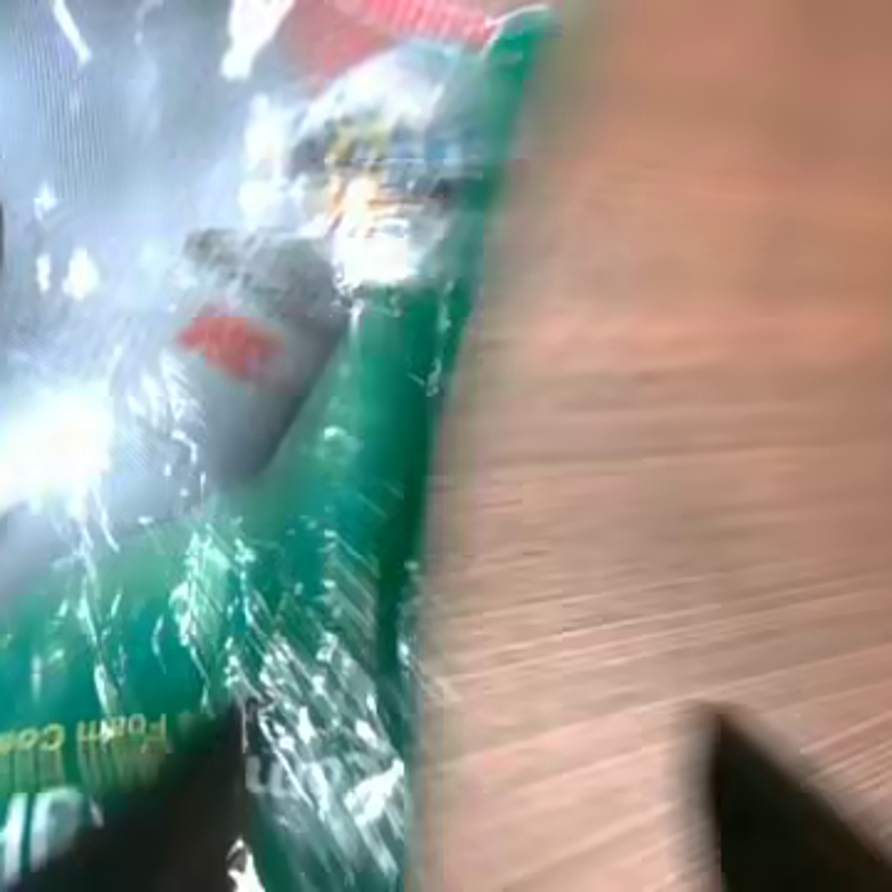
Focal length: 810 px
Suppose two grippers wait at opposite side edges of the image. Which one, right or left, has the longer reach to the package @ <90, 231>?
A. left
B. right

B.

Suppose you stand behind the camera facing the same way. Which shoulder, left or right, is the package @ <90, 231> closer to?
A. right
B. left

B.

